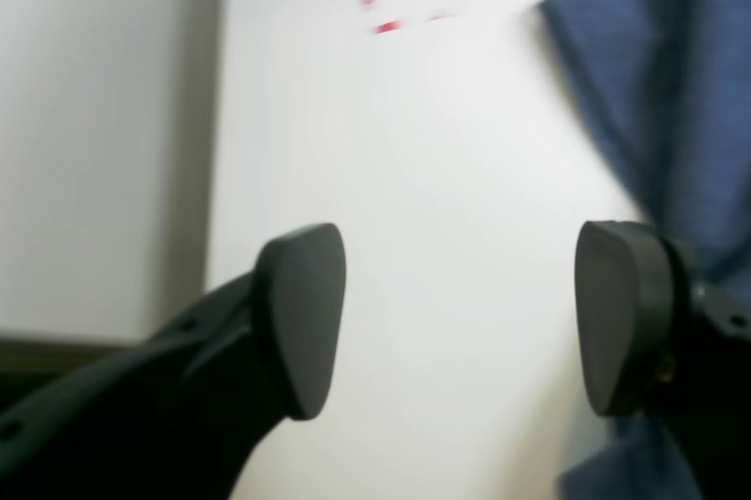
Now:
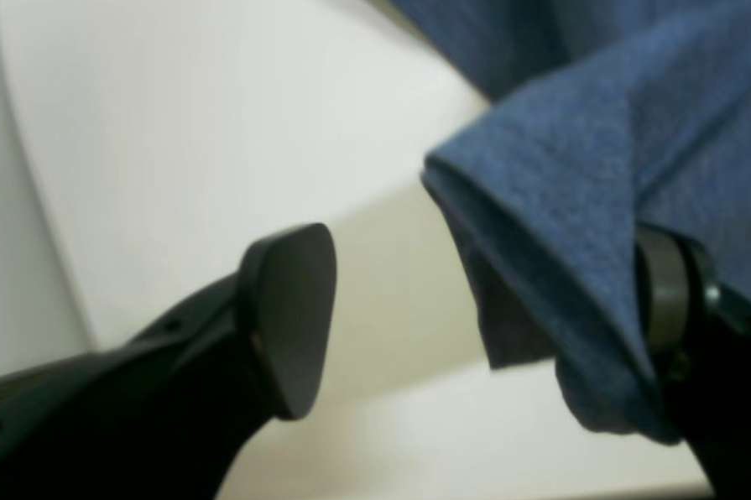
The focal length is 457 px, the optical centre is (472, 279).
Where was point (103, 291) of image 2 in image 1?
[221, 256]
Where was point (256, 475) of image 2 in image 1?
[299, 448]
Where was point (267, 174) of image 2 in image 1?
[400, 200]
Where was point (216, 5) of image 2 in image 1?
[403, 75]
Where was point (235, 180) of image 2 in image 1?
[372, 198]
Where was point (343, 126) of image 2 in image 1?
[476, 180]
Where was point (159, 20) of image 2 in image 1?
[353, 73]
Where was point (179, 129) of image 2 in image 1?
[338, 150]
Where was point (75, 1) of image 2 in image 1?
[289, 43]
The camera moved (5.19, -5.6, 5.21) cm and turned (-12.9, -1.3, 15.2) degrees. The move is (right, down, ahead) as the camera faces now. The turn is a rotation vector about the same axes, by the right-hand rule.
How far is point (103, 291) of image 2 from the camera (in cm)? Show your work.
Same point in image 1: (221, 256)
Lens distortion: small
Without the rotation = (221, 256) rotated by (12.9, 1.3, -15.2) degrees = (218, 219)
Disparity in x = 218 - 103 = 115 px
Pixels from centre = 218 - 472 = -254 px
Depth = (focal length * move right - pixels from centre * move ahead) / disparity = (457 * 5.19 - (-254) * 5.21) / 115 = (2371.83 - (-1323.34)) / 115 = 3695.17 / 115 = 32.1 cm
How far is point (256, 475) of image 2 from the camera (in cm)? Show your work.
Same point in image 1: (299, 448)
Lens distortion: small
Without the rotation = (299, 448) rotated by (12.9, 1.3, -15.2) degrees = (355, 373)
Disparity in y = 373 - 475 = -102 px
Pixels from centre = 373 - 279 = 94 px
Depth = (focal length * move down - pixels from centre * move ahead) / disparity = (457 * (-5.6) - 94 * 5.21) / (-102) = (-2559.2 - 489.74) / (-102) = -3048.94 / (-102) = 29.9 cm
